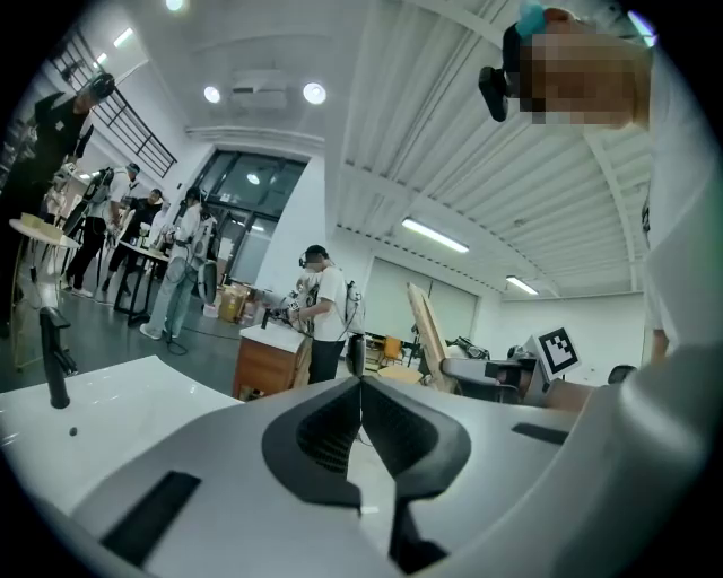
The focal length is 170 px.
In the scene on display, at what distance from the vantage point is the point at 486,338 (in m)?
4.525

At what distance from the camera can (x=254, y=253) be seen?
12.717 ft

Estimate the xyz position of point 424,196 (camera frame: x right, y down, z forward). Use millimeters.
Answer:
(911, -1356, 2246)

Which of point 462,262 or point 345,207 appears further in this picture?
point 462,262

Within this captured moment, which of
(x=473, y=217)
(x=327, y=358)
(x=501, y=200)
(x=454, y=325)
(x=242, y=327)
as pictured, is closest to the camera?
(x=327, y=358)

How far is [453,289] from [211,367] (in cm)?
533.7

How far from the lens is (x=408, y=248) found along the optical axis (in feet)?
13.665

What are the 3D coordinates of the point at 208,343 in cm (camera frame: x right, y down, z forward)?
(-187.4, 67.0, 160.9)

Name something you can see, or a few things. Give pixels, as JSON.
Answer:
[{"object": "counter", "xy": [102, 418]}]

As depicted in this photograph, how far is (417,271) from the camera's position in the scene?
14.422ft

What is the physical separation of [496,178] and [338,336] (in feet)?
8.289

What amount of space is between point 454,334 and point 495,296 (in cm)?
203.6

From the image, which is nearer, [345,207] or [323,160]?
[345,207]

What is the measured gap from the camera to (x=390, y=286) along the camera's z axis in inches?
168.42

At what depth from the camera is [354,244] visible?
4.062 meters

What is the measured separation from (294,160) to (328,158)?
385.8 centimetres

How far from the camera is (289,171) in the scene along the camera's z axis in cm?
425.7

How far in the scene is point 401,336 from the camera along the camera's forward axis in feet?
13.835
